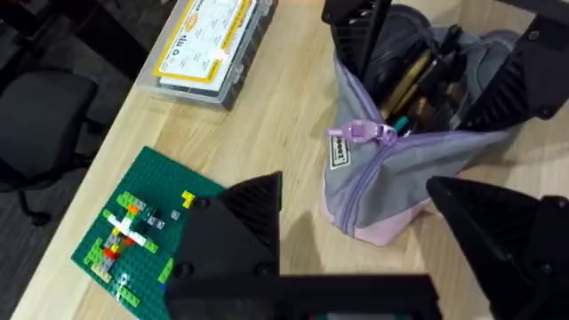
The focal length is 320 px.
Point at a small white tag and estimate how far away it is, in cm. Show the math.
Pixel: (340, 156)
Edge pixels: (340, 137), (340, 167)
Apparent span = 167 − 137 = 30 px
Actual span ≈ 2.6 cm
Depth = focal length × actual span / apparent span = 320 × 2.6 / 30 = 27.7 cm
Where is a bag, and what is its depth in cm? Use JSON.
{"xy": [378, 170], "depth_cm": 24.6}
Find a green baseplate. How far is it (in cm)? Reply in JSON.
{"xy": [156, 179], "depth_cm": 39.7}
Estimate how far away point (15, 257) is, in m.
1.48
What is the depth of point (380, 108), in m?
0.31
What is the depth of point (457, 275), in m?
0.27
